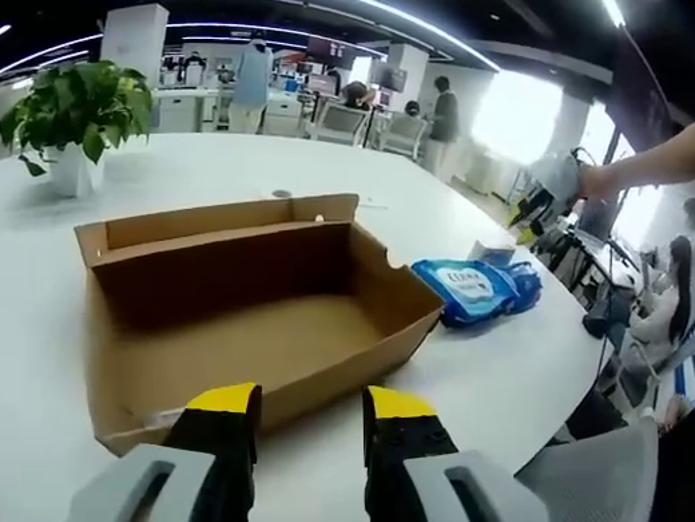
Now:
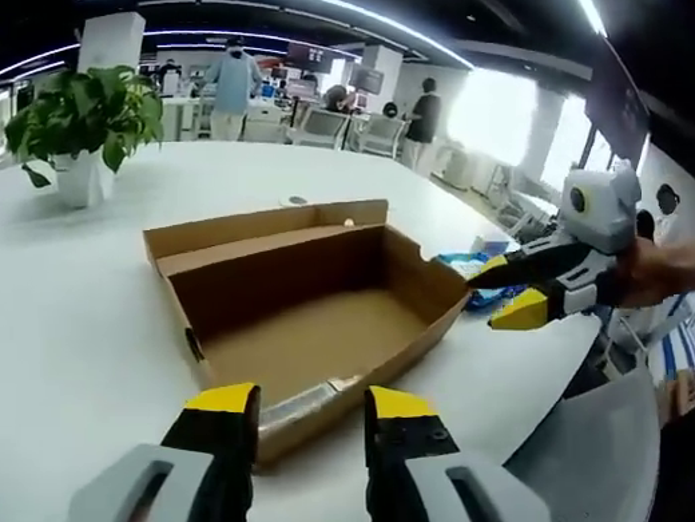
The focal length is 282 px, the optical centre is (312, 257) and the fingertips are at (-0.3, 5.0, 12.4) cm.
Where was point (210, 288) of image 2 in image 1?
[161, 280]
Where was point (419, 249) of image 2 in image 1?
[385, 252]
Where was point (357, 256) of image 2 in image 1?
[316, 255]
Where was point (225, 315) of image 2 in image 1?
[180, 308]
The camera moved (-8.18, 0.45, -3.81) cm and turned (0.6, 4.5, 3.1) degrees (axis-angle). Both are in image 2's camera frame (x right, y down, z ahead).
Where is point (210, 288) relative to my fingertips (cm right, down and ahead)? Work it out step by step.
Match in image 1: (161, 280)
Lens distortion: too large to triangulate
Depth by eye ≈ 25.2 cm
Right of the camera ≈ -9.6 cm
Down from the camera ≈ 2.9 cm
From the fingertips = (right, down, depth) − fingertips = (-9.6, 2.9, 25.2) − (-0.3, 5.0, 12.4) = (-9.3, -2.1, 12.8) cm
Between the fingers? no
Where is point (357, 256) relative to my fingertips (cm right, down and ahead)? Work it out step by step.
Match in image 1: (316, 255)
Lens distortion: small
With the camera's turn undone = (316, 255) rotated by (-0.6, -4.5, -3.1) degrees = (294, 258)
Shift in x = 294 − 357 = -63 px
Pixels from centre = 294 − 312 = -18 px
Depth = (focal length × move right − pixels from centre × move ahead) ÷ shift = (282 × (-8.18) − (-18) × (-3.81)) ÷ (-63) = (-2306.76 − 68.58) ÷ (-63) = -2375.34 ÷ (-63) = 37.7 cm
Right of the camera = (x − centre x) × depth ÷ focal length = (357 − 312) × 37.7 ÷ 282 = 6.0 cm
Down from the camera = (y − centre y) × depth ÷ focal length = (256 − 257) × 37.7 ÷ 282 = -0.1 cm
From the fingertips = (right, down, depth) − fingertips = (6.0, -0.1, 37.7) − (-0.3, 5.0, 12.4) = (6.3, -5.1, 25.3) cm
Between the fingers? no
